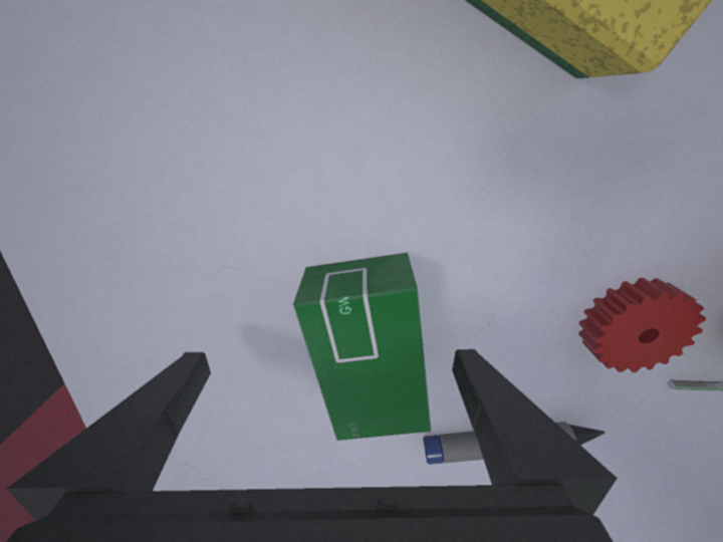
The direct distance between the gear near x=637, y=314 and the box near x=367, y=345 works out to 112 mm.
The gear near x=637, y=314 sits 131 mm from the camera.
Point x=449, y=362 and point x=573, y=253 are 75 mm apart.
The distance from the camera to the box near x=367, y=345 is 118 mm.
Of the two, point x=722, y=413 and point x=533, y=238, the one nearest the camera is point x=533, y=238.
